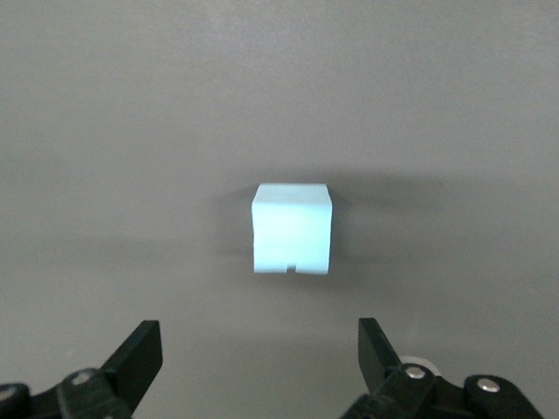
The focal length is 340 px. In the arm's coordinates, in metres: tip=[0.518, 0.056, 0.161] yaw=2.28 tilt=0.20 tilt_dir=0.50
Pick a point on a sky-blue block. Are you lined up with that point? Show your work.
Sky-blue block: at (292, 213)
Spot straight below the gripper: (274, 254)
Offset right in the image ≈ 0.014 m
Offset up in the image ≈ 0.034 m
Image right, in the arm's axes = (cos(yaw), sin(yaw)) = (cos(2.28), sin(2.28)) = (-0.651, 0.759)
Image up, in the arm's axes = (-sin(yaw), cos(yaw)) = (-0.759, -0.651)
Move = offset right * image right + offset up * image up = 0.014 * (-0.651, 0.759) + 0.034 * (-0.759, -0.651) = (-0.035, -0.012) m
Goal = tip + move = (0.518, 0.056) + (-0.035, -0.012) = (0.483, 0.044) m
Length of the move = sqrt((-0.035)^2 + (-0.012)^2) = 0.037 m
Lined up (within 0.02 m)? 0.037 >= 0.02, so no
